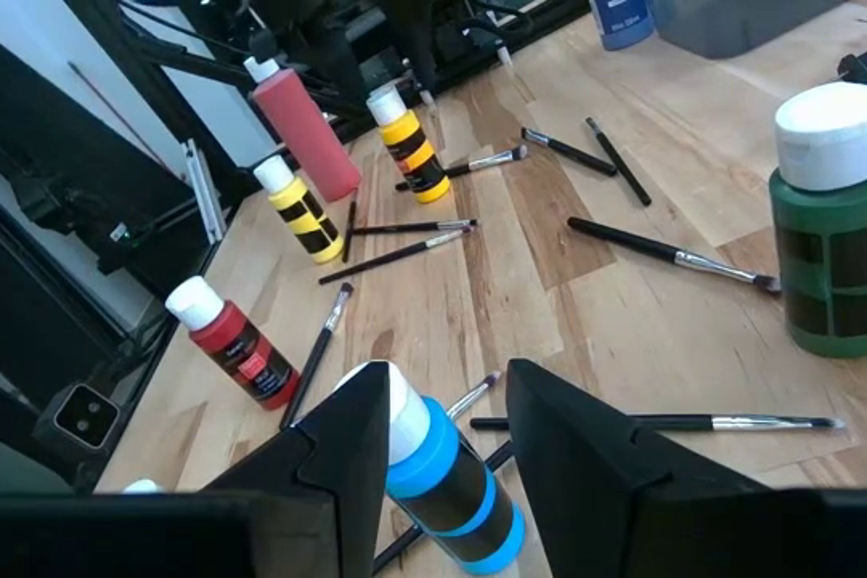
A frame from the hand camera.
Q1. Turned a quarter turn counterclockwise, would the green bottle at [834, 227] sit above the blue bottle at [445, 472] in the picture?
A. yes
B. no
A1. A.

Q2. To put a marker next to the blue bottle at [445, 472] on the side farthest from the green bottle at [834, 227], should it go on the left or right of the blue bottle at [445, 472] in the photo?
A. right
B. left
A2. B.

